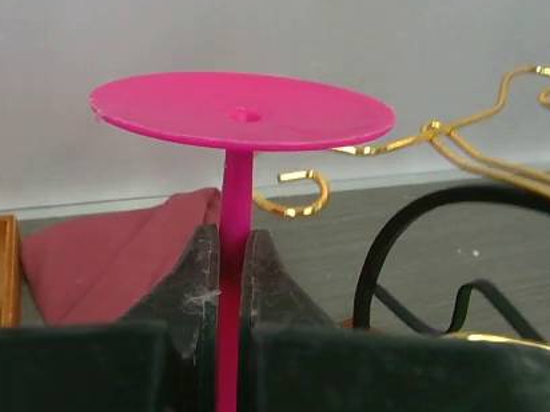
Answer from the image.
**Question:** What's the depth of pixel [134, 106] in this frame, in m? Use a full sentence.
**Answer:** From the viewpoint of this photo, pixel [134, 106] is 0.122 metres away.

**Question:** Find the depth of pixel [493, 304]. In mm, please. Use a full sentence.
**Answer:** Pixel [493, 304] sits 554 millimetres from the camera.

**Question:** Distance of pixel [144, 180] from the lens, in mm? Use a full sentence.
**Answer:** Pixel [144, 180] lies at roughly 545 millimetres from the camera.

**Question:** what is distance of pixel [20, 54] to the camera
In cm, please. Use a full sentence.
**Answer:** The range from the camera to pixel [20, 54] is 39.5 centimetres.

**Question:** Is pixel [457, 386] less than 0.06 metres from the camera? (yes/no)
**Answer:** Yes.

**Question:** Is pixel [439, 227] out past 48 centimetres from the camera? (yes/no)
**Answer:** Yes.

